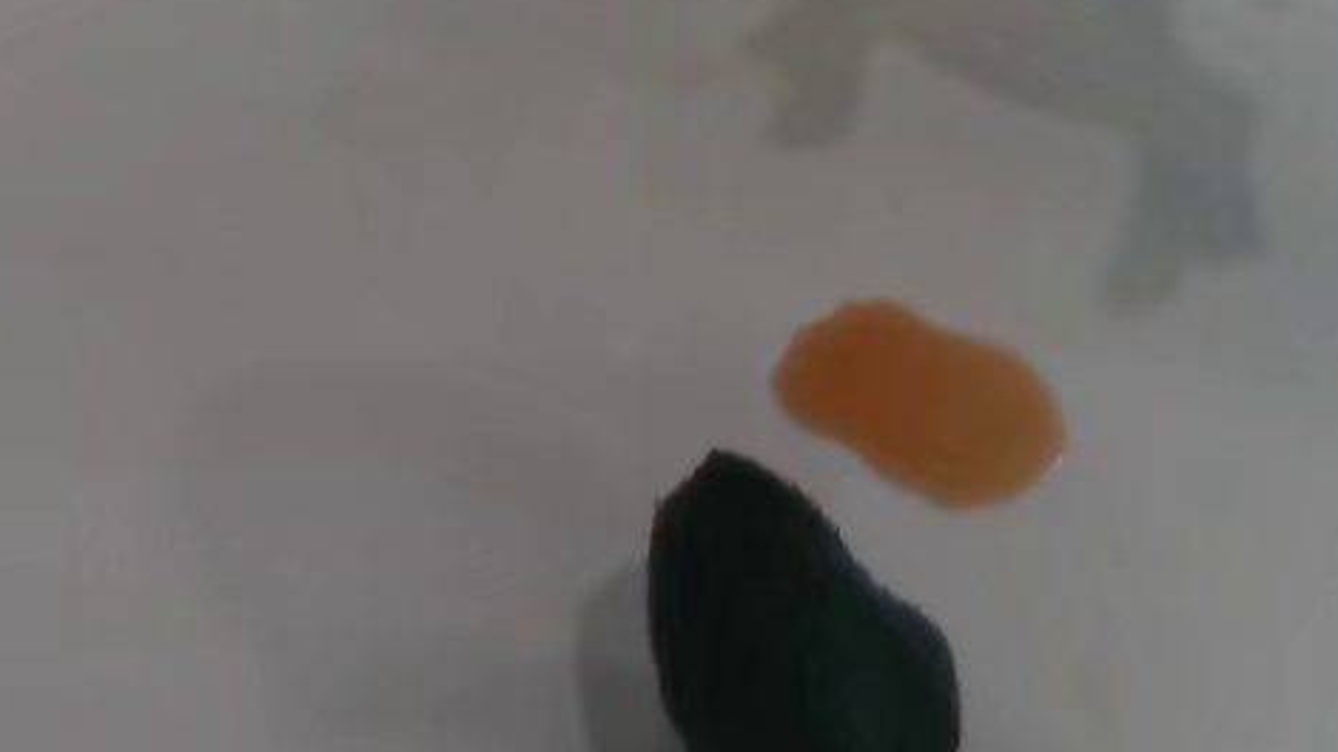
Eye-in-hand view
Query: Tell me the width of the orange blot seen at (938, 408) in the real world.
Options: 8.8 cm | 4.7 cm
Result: 4.7 cm
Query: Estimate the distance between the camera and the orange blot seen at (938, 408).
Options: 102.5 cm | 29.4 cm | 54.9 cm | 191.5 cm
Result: 29.4 cm
